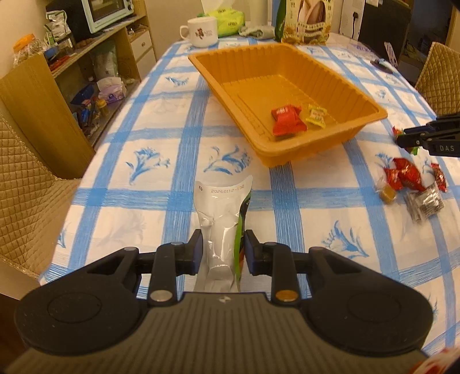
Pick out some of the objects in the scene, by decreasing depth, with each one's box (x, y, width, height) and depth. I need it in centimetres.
green tissue pack: [198, 8, 47, 29], 54.7 cm
white mug: [179, 16, 39, 32], 47.4 cm
beige food bag: [275, 0, 59, 44], 45.6 cm
orange plastic tray: [189, 43, 199, 124], 37.9 cm
yellow wrapped candy: [305, 104, 22, 25], 29.7 cm
red wrapped candy: [271, 104, 36, 32], 27.2 cm
red wrapped candy: [384, 167, 19, 24], 22.0 cm
amber wrapped candy: [379, 183, 17, 21], 21.3 cm

